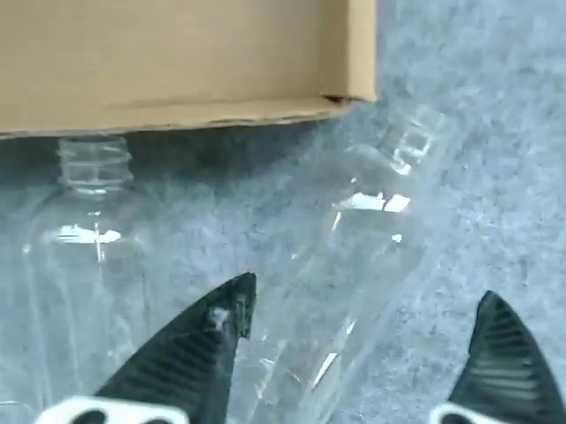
The picture puts pixel (544, 293) at a depth of 14.1 cm.
Measured from the camera, pixel (221, 300) is 10.6 cm away.
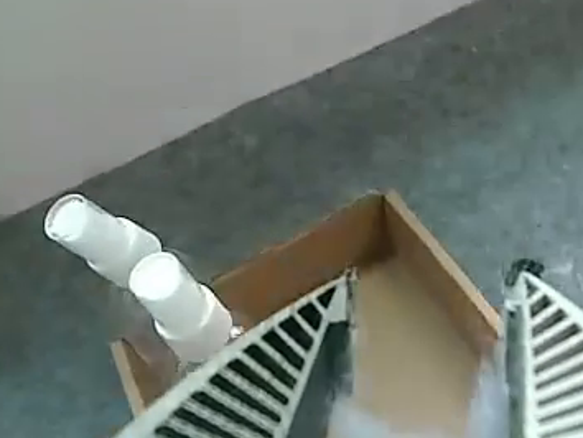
The picture puts the cardboard box @ (292, 262) at a depth of 37.8 cm.
Measured from the camera, pixel (69, 186) is 49.4 cm away.
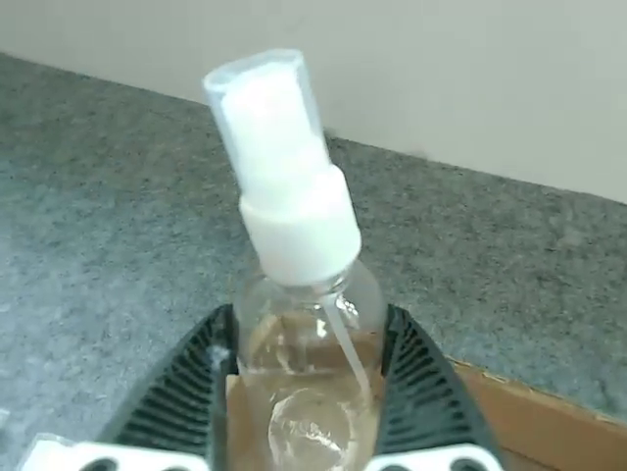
The picture puts the capped bottle @ (294, 246) at a depth of 8.5 cm.
Measured from the camera, pixel (488, 405) is 15.0 cm away.
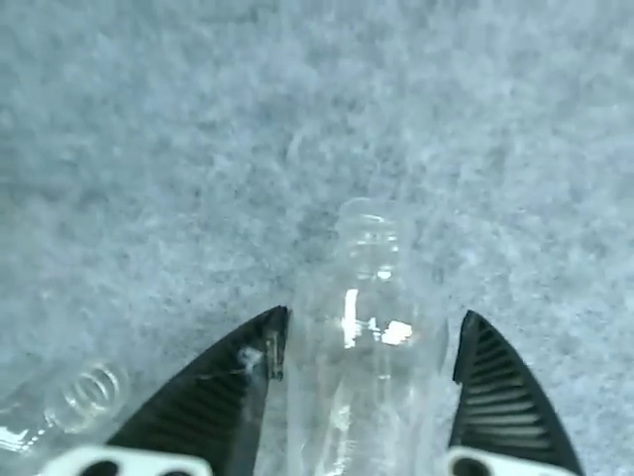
The picture puts pixel (296, 162) at a depth of 12.1 cm.
Measured from the camera, the bottle @ (366, 258) is 12.7 cm away.
